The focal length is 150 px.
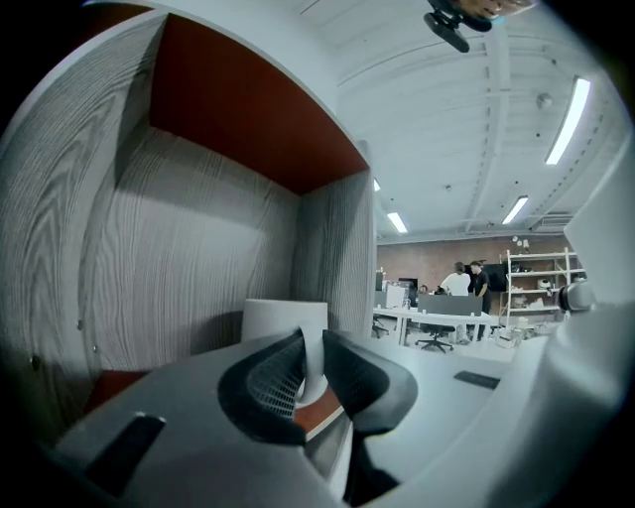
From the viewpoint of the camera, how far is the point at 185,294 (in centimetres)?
12.9

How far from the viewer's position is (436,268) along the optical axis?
3.950 m

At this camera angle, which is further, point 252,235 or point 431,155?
point 431,155

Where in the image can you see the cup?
(283, 320)

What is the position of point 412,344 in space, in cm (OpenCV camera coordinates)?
(183.2, 177.4, 239.1)

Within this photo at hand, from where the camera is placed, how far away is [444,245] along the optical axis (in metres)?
3.910

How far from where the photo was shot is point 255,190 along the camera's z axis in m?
0.199

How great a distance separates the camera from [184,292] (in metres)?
0.128

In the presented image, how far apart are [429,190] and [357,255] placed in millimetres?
3412

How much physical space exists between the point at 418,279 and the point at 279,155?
5.197 meters

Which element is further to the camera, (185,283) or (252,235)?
(252,235)

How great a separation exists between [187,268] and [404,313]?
7.373ft

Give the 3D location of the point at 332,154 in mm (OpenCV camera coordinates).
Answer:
(18, -124, 165)

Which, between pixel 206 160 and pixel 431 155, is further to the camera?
pixel 431 155

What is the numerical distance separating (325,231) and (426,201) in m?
3.749

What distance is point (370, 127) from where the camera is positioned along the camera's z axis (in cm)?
148.2

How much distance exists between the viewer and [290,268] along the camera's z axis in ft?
0.798

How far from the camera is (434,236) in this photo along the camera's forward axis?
4.104 meters
